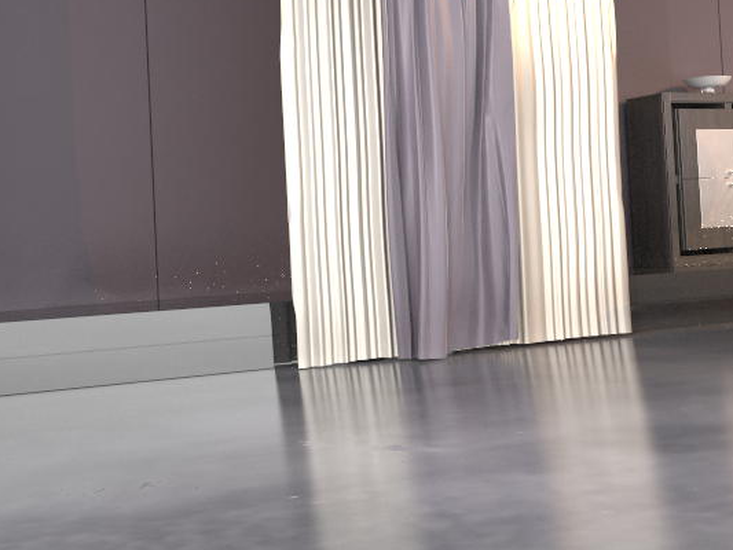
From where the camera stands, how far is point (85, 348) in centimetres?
520

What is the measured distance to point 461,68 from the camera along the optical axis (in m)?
5.68

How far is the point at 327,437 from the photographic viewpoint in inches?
140

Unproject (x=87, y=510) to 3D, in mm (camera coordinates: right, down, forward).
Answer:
(-617, 519, 2732)

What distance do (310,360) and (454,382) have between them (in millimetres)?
1008

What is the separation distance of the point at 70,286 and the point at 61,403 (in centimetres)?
158

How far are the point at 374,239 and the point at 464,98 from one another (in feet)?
2.60

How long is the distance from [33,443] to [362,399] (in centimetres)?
118

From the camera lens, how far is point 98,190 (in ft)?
20.4

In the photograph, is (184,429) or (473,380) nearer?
(184,429)

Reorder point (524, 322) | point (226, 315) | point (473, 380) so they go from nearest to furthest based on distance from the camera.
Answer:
point (473, 380), point (226, 315), point (524, 322)

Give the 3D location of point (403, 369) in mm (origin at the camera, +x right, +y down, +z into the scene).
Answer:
(160, 403, 5283)

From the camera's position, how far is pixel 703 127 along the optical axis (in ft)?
24.7

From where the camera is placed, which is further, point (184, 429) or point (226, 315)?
point (226, 315)

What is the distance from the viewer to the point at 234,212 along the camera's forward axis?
6.57 m

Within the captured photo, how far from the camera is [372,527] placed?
2442 mm

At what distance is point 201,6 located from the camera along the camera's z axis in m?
6.47

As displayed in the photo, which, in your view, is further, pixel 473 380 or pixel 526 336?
pixel 526 336

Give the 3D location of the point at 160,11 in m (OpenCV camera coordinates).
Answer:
(-1.09, -1.39, 6.37)

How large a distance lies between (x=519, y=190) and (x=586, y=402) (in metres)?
2.15

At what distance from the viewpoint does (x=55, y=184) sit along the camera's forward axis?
6130 millimetres

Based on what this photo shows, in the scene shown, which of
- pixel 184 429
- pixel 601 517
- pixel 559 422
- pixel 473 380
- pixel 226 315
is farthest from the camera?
pixel 226 315

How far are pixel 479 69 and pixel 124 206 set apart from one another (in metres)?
1.96
